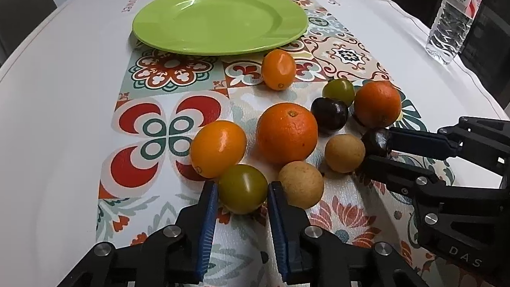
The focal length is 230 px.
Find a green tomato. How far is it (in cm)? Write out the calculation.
Pixel: (241, 186)
Edge pixels: (224, 206), (259, 171)
Size in the image = √((259 - 224)² + (206 - 171)²) = 49 px
Physical size ≈ 2.7 cm
Distance from the camera = focal length × physical size / size in the image = 230 × 2.7 / 49 = 12.7 cm
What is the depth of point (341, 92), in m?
0.17
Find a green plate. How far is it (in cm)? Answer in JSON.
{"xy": [214, 19], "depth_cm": 27.8}
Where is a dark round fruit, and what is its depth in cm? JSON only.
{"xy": [330, 112], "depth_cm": 15.9}
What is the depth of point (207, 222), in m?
0.09
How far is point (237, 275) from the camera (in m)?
0.11
